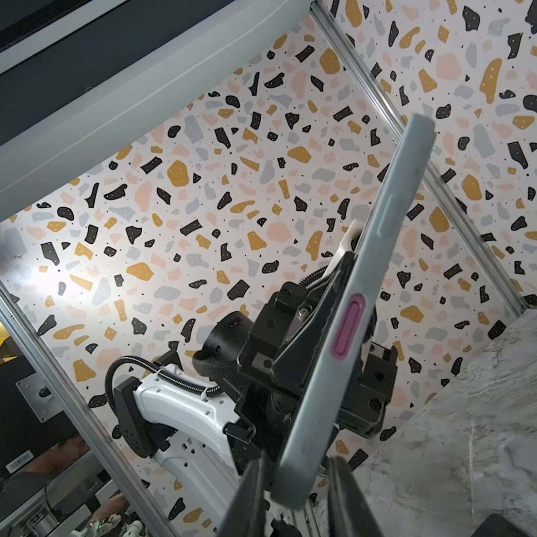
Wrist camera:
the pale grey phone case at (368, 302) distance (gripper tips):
5.3 cm.
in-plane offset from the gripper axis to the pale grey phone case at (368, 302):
2.4 cm right, 3.6 cm up.
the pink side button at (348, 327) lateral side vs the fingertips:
Right.
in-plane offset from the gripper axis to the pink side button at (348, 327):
1.7 cm right, 3.1 cm up.
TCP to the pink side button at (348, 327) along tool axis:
2.5 cm.
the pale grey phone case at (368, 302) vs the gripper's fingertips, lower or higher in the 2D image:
Higher.
